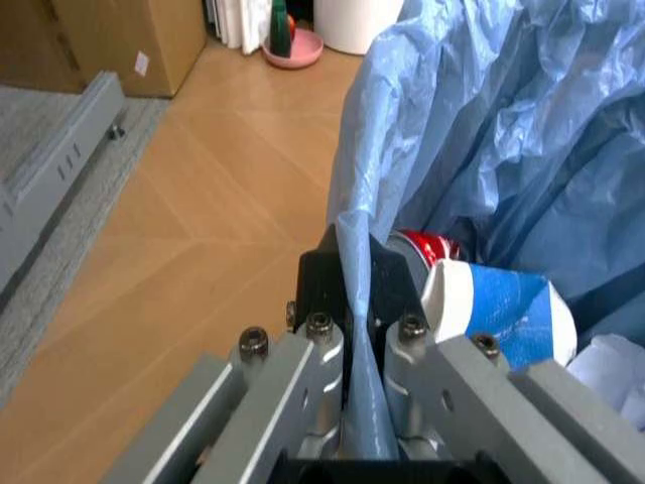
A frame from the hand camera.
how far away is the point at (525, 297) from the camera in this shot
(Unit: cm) The camera is 18.8 cm from the point at (525, 297).
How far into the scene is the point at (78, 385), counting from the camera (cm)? Approximately 48.5 cm.
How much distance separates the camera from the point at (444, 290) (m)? 0.169 m or so.
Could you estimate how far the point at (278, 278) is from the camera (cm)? Around 59.9 cm.
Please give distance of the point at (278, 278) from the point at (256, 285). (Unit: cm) approx 4.1 cm
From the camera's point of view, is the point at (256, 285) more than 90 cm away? no
